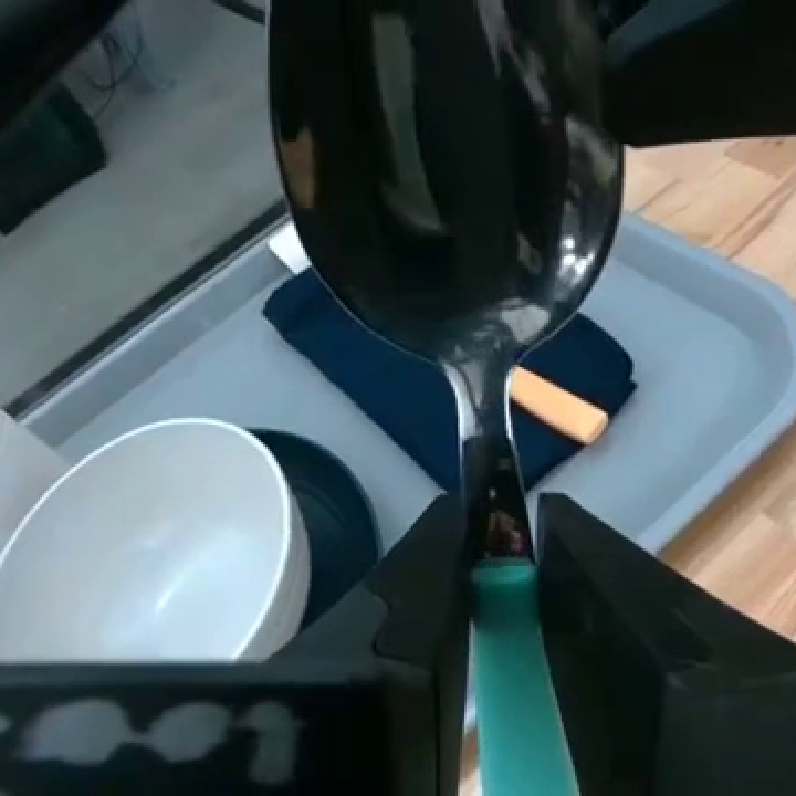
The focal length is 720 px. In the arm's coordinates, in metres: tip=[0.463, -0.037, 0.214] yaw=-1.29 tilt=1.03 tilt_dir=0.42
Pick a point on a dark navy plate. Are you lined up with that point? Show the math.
Dark navy plate: pixel (330, 498)
Where the gripper would land if it went straight down: (511, 530)
Offset right in the image ≈ -0.114 m
Offset up in the image ≈ 0.132 m
Image right, in the arm's axes = (cos(yaw), sin(yaw)) = (cos(-1.29), sin(-1.29)) = (0.277, -0.961)
Image up, in the arm's axes = (-sin(yaw), cos(yaw)) = (0.961, 0.277)
Move = offset right × image right + offset up × image up = -0.114 × (0.277, -0.961) + 0.132 × (0.961, 0.277) = (0.095, 0.146) m
Goal = tip + move = (0.463, -0.037) + (0.095, 0.146) = (0.558, 0.109) m
Length of the move = √(0.095² + 0.146²) = 0.174 m
Lined up (within 0.02 m)? 0.174 ≥ 0.02, so no
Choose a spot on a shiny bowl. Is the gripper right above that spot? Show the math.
Shiny bowl: pixel (452, 180)
Where the gripper would land if it went straight down: (511, 530)
Offset right in the image ≈ 0.002 m
Offset up in the image ≈ 0.023 m
Image right, in the arm's axes = (cos(yaw), sin(yaw)) = (cos(-1.29), sin(-1.29)) = (0.277, -0.961)
Image up, in the arm's axes = (-sin(yaw), cos(yaw)) = (0.961, 0.277)
Move = offset right × image right + offset up × image up = 0.002 × (0.277, -0.961) + 0.023 × (0.961, 0.277) = (0.023, 0.004) m
Goal = tip + move = (0.463, -0.037) + (0.023, 0.004) = (0.486, -0.033) m
Length of the move = √(0.023² + 0.004²) = 0.023 m
Lined up (within 0.02 m)? 0.023 ≥ 0.02, so no
